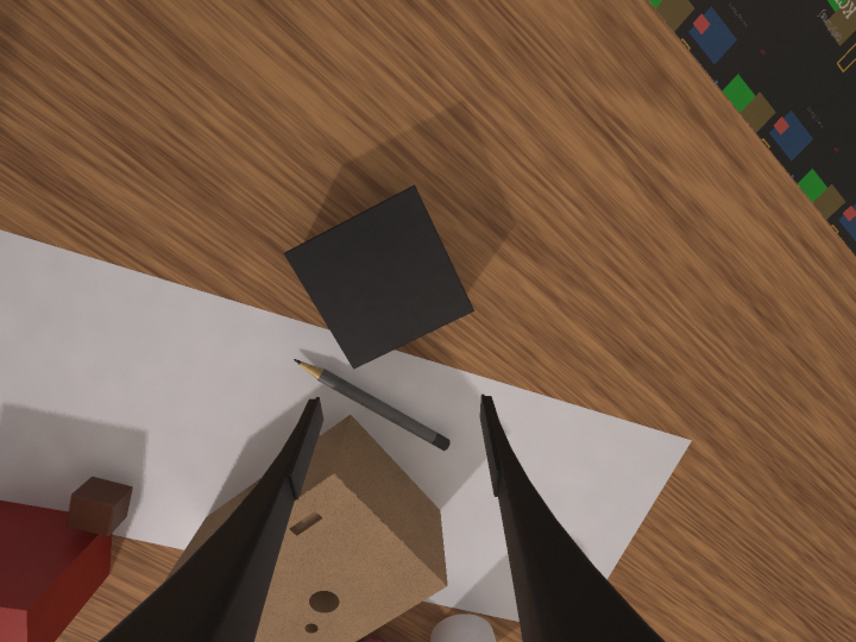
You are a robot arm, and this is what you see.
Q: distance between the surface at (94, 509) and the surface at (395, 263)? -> Approximately 0.32m.
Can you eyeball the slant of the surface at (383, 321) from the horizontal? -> Approximately 0°.
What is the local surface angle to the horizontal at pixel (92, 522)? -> Approximately 0°.
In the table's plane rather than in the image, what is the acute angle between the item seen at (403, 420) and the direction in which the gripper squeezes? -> Approximately 35°.
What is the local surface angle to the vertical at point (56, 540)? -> Approximately 0°.
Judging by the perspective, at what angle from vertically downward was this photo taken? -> Approximately 17°.
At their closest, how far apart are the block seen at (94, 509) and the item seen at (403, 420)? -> Approximately 0.19m.
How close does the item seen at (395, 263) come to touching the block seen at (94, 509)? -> Approximately 0.24m.
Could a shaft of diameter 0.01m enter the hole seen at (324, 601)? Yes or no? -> Yes.
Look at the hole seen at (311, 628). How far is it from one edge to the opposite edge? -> Approximately 0.01m.
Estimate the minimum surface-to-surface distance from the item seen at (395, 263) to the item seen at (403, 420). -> Approximately 0.03m.
